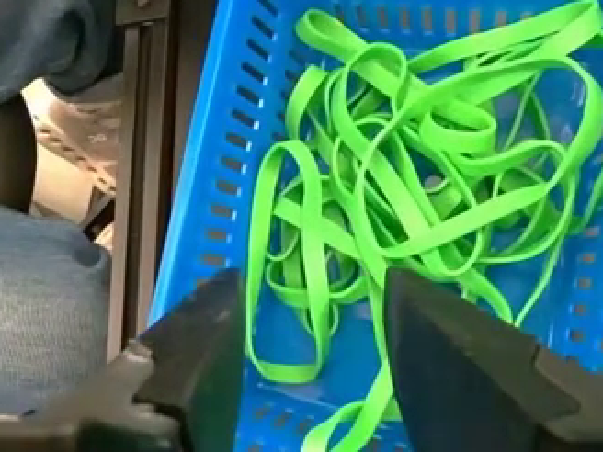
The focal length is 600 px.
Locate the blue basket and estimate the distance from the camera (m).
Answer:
[217, 83], 0.161 m

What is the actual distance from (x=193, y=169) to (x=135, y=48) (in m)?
0.102

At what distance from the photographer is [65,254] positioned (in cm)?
48.6

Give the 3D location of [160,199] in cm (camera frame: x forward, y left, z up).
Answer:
(22.4, 5.4, 1.0)

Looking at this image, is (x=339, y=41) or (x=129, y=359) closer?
(x=129, y=359)

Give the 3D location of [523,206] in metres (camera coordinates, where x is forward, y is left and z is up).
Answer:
(0.161, -0.057, 0.005)

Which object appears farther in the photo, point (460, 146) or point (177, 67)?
point (177, 67)

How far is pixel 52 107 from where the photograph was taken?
2.620 ft

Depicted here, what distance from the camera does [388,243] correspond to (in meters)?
0.182

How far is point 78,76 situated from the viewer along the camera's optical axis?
585 millimetres

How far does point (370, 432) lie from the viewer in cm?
16.8

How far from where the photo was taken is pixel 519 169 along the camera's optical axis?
17.1cm

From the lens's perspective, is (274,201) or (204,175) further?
(274,201)

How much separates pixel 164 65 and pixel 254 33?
0.225ft

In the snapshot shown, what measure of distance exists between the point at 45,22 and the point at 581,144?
1.531 feet

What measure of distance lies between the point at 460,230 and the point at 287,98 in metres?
0.069

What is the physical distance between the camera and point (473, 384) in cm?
7.4

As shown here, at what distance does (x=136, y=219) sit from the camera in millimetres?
228
